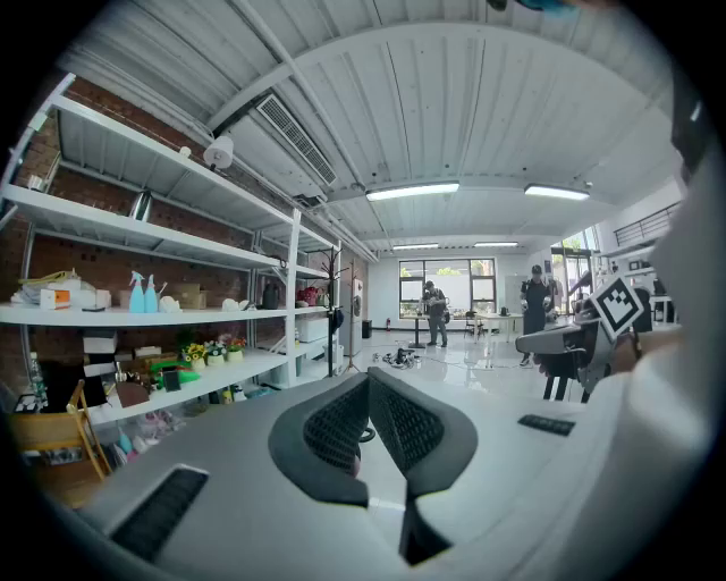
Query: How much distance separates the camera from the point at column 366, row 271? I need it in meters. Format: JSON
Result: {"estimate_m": 6.076}
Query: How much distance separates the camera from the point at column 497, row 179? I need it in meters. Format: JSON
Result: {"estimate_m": 1.830}
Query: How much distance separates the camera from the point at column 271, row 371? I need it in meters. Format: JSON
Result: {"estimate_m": 1.624}
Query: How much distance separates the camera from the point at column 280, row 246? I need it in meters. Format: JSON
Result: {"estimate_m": 2.116}
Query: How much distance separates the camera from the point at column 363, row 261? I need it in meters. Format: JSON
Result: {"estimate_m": 5.720}
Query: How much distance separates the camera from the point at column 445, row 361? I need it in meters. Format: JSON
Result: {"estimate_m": 2.812}
